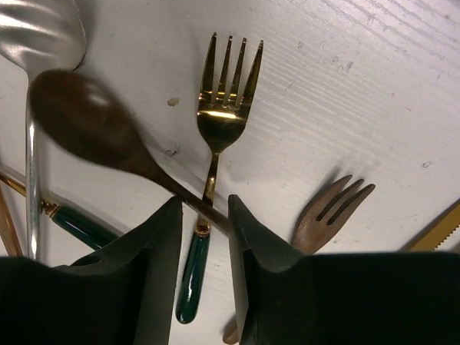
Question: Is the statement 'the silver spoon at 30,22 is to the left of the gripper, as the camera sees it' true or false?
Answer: True.

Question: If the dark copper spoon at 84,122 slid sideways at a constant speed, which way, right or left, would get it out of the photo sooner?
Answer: Left.

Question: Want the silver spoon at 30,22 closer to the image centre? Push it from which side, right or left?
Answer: Left.

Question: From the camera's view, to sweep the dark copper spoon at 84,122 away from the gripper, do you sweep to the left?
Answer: Yes.

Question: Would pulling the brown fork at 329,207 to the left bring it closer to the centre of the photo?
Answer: Yes.

